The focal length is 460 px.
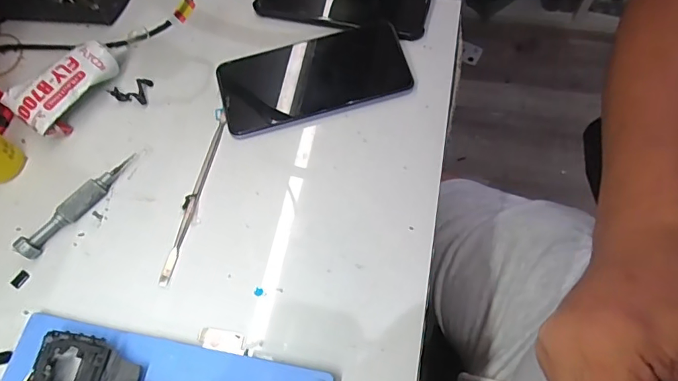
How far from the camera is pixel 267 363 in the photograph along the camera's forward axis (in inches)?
12.01

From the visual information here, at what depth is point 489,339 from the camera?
481mm

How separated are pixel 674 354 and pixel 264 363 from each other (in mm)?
225

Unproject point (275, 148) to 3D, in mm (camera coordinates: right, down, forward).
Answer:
(-53, -35, 384)

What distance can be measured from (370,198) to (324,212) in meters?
0.04

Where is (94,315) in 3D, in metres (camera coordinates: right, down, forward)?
(-0.177, 0.091, 0.335)

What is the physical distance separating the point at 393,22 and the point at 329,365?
0.988 feet

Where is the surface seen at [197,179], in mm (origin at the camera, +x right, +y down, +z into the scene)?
(-115, -9, 375)

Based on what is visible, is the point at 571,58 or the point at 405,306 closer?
the point at 405,306

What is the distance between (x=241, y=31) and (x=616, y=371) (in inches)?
15.78

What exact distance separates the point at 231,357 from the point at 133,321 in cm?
8.1

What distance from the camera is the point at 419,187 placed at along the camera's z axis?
1.202 ft

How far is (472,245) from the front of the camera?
526 millimetres

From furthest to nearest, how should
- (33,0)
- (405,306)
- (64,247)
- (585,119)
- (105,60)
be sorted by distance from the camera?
(585,119), (33,0), (105,60), (64,247), (405,306)

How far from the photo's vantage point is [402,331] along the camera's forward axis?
316 millimetres

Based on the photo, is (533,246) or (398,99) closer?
(398,99)

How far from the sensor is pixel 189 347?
31.3cm

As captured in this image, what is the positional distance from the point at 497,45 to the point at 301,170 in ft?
4.05

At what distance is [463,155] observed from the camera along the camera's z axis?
1.24 metres

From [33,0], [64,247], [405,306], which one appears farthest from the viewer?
[33,0]

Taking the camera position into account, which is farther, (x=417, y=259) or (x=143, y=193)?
(x=143, y=193)

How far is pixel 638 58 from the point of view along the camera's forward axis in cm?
28.5

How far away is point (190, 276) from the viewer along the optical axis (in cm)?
34.3
